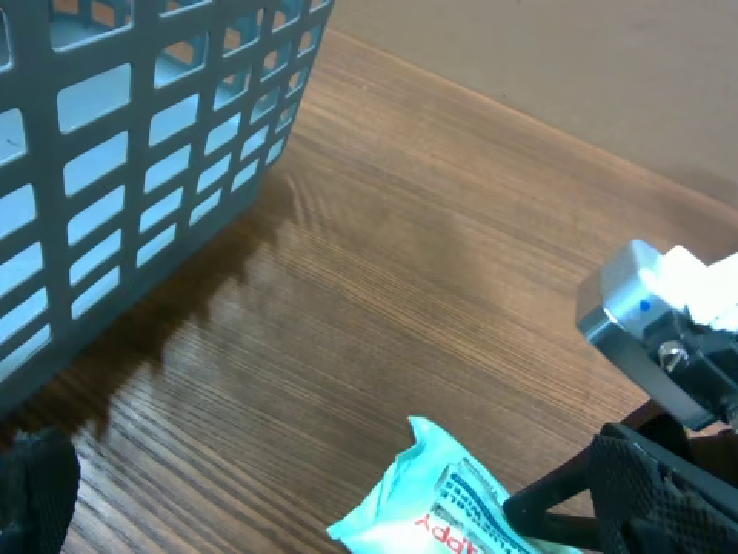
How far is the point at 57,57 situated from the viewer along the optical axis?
11.2 cm

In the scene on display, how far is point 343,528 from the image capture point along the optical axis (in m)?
0.202

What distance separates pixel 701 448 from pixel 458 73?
20.21 inches

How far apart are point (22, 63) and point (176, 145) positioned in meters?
0.076

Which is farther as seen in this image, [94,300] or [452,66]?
[452,66]

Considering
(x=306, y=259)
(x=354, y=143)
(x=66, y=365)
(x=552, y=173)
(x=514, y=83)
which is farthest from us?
(x=514, y=83)

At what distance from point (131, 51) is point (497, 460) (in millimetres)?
242

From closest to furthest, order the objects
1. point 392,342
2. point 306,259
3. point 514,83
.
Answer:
1. point 392,342
2. point 306,259
3. point 514,83

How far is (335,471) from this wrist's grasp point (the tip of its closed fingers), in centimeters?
14.8

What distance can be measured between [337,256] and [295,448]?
13.7 centimetres

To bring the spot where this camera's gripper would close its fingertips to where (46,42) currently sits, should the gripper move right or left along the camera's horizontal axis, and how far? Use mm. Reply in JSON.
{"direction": "left", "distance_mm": 65}

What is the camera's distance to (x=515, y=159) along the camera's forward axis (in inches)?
19.52

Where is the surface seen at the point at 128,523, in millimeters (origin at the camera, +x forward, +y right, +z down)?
(191, -95, 98)

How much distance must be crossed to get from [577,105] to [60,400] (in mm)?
558

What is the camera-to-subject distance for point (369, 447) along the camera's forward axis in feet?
0.803

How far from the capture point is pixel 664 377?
0.404 ft

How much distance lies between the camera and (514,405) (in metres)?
0.289

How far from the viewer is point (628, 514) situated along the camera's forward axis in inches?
3.21

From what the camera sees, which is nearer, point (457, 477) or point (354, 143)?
point (457, 477)

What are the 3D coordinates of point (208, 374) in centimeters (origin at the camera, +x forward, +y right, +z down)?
(24.4, -8.0, 4.9)

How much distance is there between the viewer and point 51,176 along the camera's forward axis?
0.433 ft

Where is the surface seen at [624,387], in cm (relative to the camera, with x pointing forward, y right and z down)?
(32.5, 16.2, 7.0)

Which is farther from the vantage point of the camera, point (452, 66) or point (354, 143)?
point (452, 66)

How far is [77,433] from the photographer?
20.7 cm

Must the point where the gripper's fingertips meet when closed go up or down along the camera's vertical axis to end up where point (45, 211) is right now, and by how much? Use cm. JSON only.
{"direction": "up", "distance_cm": 5.3}

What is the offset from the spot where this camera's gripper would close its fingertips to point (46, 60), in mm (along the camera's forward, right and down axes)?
(15, -67, -84)

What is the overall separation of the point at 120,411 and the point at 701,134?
59.1cm
